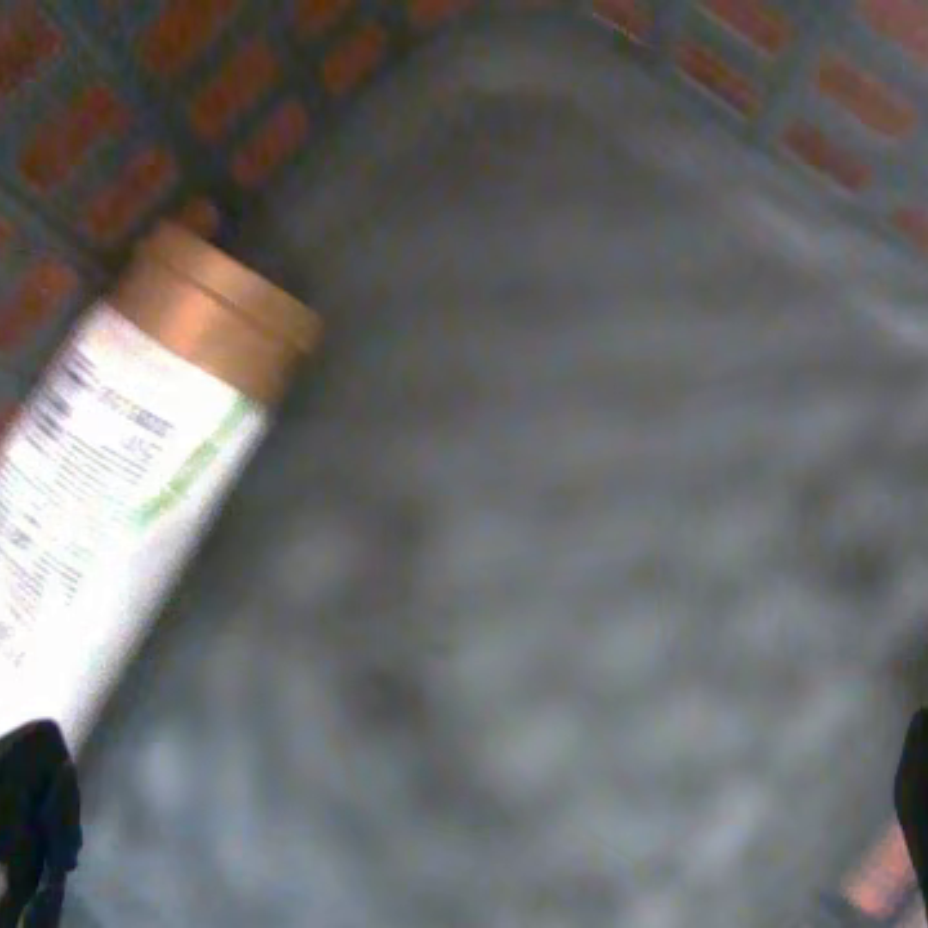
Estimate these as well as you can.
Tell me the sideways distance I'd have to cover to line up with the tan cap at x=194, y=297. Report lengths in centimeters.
left: 7.5

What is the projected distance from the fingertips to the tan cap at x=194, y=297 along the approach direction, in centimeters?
13.8

